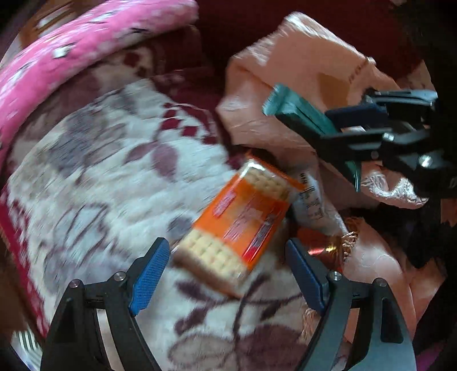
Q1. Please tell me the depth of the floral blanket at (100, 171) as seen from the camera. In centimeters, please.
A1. Approx. 16.4 centimeters

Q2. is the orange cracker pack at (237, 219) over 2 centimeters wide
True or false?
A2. True

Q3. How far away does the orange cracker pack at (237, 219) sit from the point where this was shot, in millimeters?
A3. Approx. 139 millimeters

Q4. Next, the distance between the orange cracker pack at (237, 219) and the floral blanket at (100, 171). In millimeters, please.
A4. Approx. 165 millimeters

